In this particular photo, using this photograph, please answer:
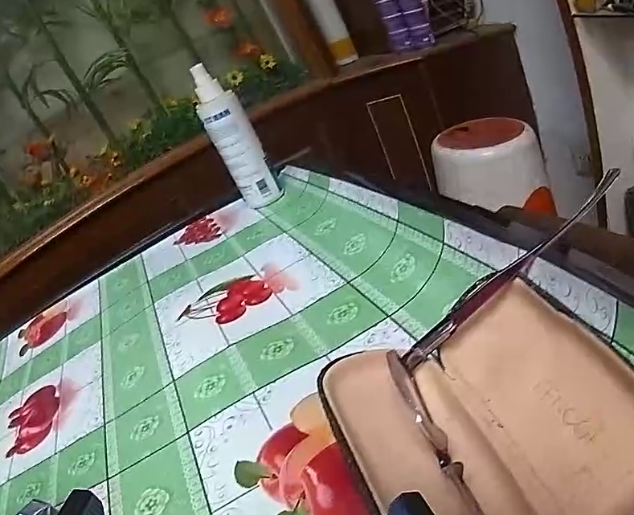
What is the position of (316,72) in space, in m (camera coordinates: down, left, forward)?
(-0.526, -0.012, 1.332)

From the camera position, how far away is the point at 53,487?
266 millimetres

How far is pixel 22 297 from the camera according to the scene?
3.634 ft

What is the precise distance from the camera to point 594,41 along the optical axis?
0.920m

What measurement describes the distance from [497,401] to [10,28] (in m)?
1.347

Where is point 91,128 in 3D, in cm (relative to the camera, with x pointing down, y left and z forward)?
(-36.6, 57.2, 117.8)

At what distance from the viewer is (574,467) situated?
15.9 centimetres

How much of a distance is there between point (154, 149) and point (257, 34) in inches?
17.30

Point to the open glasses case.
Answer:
(531, 439)

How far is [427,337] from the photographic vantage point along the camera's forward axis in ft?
0.765

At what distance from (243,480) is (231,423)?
0.046 meters

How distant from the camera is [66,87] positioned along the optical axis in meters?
1.125

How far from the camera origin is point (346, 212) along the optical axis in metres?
0.430

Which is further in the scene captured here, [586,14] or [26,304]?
[26,304]

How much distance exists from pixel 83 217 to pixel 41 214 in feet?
0.446

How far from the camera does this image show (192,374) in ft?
1.049

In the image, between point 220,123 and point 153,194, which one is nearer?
point 220,123

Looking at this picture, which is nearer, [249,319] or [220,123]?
[249,319]
